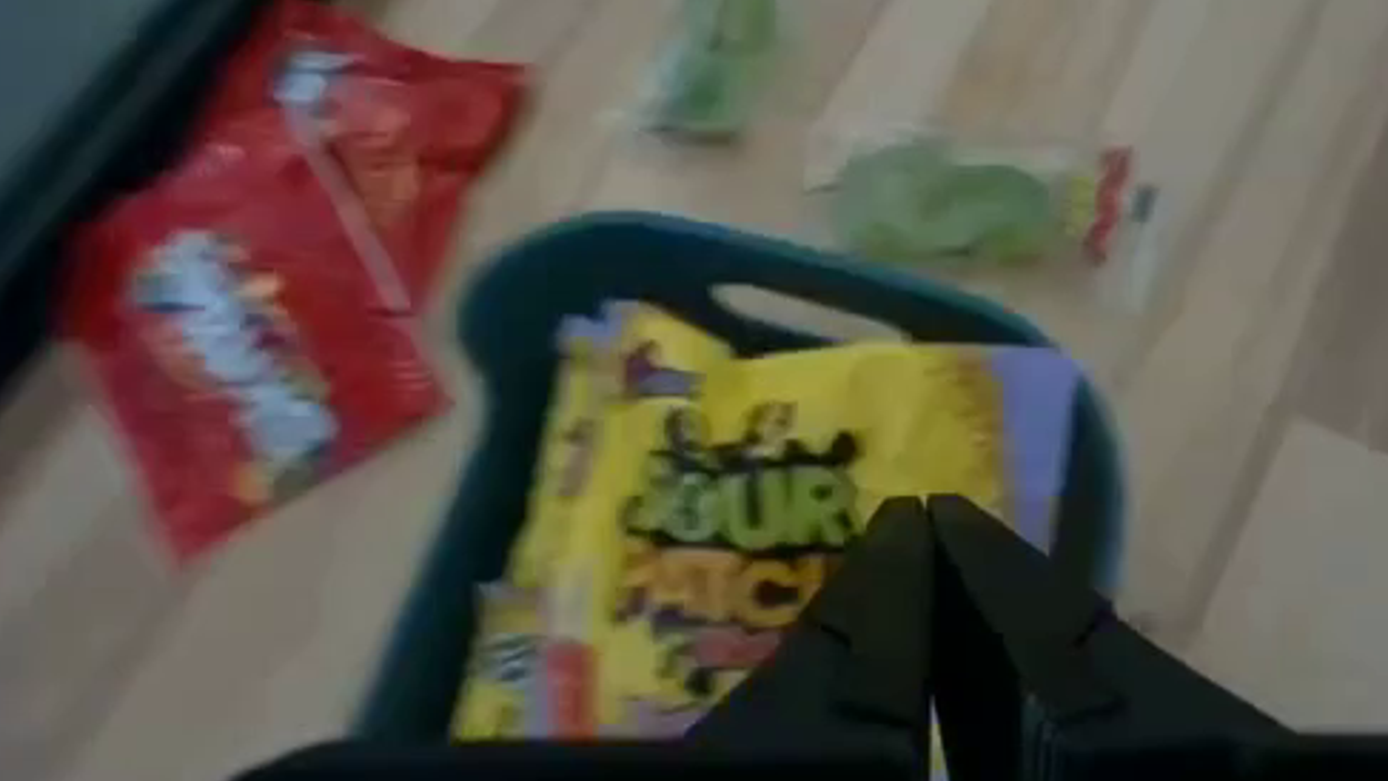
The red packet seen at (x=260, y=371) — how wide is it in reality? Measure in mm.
65 mm
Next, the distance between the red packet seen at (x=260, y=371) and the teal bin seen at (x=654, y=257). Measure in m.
0.109 m
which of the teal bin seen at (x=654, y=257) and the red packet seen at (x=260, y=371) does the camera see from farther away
The red packet
